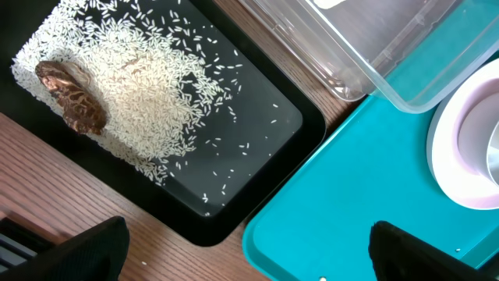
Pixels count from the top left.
| the black tray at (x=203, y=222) L/R of the jaws | Left |
| the white plate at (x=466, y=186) lateral position vs fingertips | 28 cm right |
